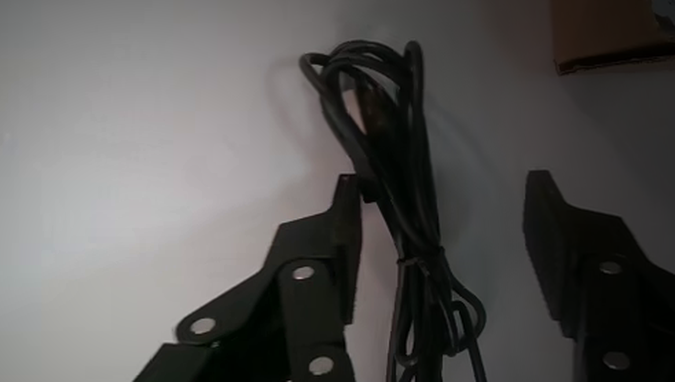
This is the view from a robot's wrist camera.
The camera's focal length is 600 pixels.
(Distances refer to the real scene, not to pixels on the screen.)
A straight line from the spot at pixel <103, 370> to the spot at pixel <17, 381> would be 2.1 cm long.
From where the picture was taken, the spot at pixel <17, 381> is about 16.8 cm away.
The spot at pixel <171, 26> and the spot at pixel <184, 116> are 2.5 cm apart.
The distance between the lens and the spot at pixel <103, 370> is 17.3 cm.
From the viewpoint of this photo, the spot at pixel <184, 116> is 17.5 cm away.
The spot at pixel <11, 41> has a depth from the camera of 16.2 cm.
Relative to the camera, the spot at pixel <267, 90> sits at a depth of 18.0 cm.
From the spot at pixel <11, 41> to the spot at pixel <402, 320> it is 13.2 cm.
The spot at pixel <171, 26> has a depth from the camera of 17.2 cm.
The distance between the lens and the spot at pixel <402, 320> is 18.7 cm.
